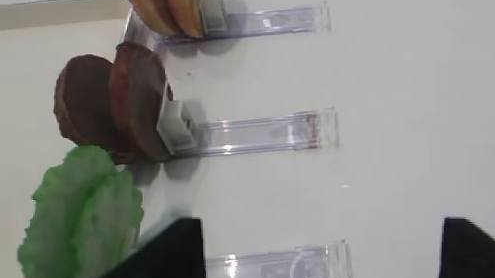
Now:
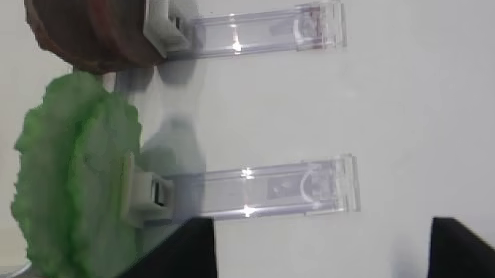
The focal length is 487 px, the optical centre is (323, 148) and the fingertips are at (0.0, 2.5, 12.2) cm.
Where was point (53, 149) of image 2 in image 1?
[65, 205]
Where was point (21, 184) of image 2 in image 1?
[31, 230]
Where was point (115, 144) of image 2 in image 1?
[120, 218]
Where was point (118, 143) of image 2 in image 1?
[122, 218]
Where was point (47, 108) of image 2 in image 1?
[66, 169]
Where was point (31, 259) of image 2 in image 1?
out of view
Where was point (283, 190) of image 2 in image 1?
[277, 277]
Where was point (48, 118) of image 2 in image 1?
[65, 177]
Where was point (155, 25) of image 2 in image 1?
[168, 123]
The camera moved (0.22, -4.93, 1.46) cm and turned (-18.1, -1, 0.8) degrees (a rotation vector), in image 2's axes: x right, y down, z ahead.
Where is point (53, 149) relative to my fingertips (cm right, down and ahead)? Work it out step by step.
In image 1: (65, 205)
Lens distortion: small
Without the rotation = (65, 205) rotated by (18.1, 1, -0.8) degrees = (73, 53)
Disparity in y = 53 - 149 = -96 px
Pixels from centre = 53 - 148 = -95 px
Depth = (focal length * move down - pixels from centre * move ahead) / disparity = (487 * (-4.93) - (-95) * 1.46) / (-96) = (-2400.91 - (-138.7)) / (-96) = -2262.21 / (-96) = 23.6 cm
Right of the camera = (x - centre x) * depth / focal length = (53 - 323) * 23.6 / 487 = -13.1 cm
Down from the camera = (y - centre y) * depth / focal length = (149 - 148) * 23.6 / 487 = 0.0 cm
From the fingertips = (right, down, depth) - fingertips = (-13.1, 0.0, 23.6) - (0.0, 2.5, 12.2) = (-13.1, -2.5, 11.4) cm
Between the fingers? no
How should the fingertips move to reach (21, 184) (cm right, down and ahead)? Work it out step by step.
In image 1: (31, 230)
Lens distortion: small
Without the rotation = (31, 230) rotated by (18.1, 1, -0.8) degrees = (44, 79)
Disparity in y = 79 - 184 = -105 px
Pixels from centre = 79 - 148 = -69 px
Depth = (focal length * move down - pixels from centre * move ahead) / disparity = (487 * (-4.93) - (-69) * 1.46) / (-105) = (-2400.91 - (-100.74)) / (-105) = -2300.17 / (-105) = 21.9 cm
Right of the camera ≈ -13.4 cm
Down from the camera ≈ 1.6 cm
From the fingertips = (right, down, depth) - fingertips = (-13.4, 1.6, 21.9) - (0.0, 2.5, 12.2) = (-13.4, -0.9, 9.7) cm
Between the fingers? no
